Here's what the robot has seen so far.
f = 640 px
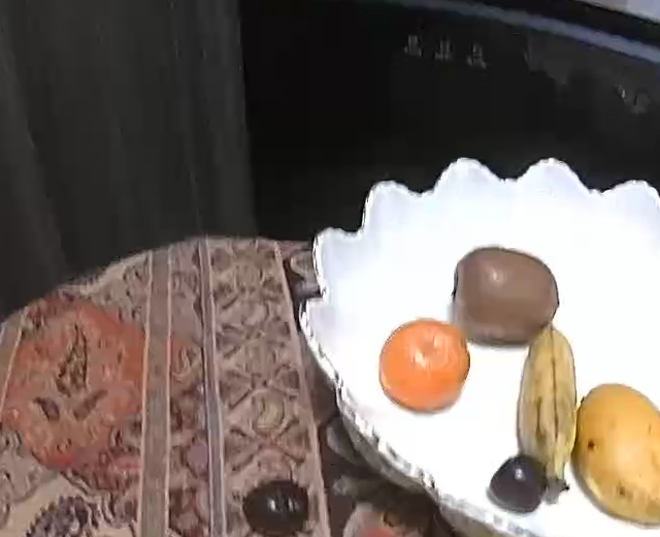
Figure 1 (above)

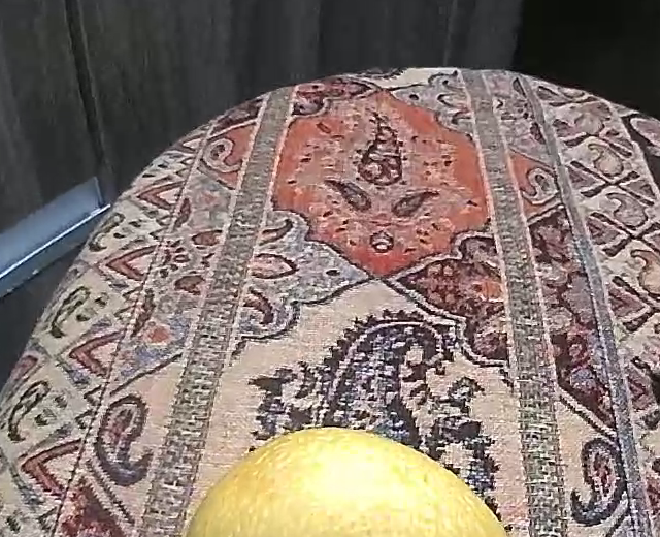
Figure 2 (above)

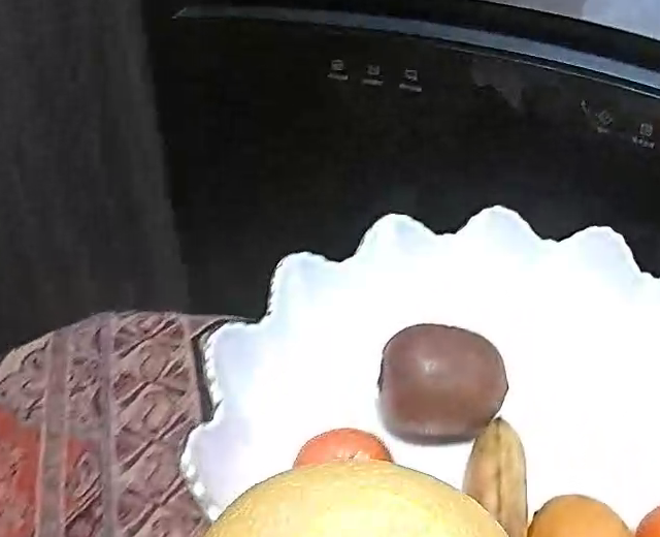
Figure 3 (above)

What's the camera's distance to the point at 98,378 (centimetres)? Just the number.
35.2

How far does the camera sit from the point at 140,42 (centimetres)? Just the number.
50.6

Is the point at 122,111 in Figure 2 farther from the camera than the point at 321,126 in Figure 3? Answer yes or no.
No.

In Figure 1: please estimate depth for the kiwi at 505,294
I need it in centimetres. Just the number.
33.7

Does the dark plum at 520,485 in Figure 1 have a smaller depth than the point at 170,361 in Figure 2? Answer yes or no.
No.

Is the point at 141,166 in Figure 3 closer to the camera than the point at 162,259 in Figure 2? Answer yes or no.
No.

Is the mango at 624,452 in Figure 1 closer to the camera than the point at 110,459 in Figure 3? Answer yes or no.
Yes.

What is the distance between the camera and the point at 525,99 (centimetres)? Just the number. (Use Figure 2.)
34.0

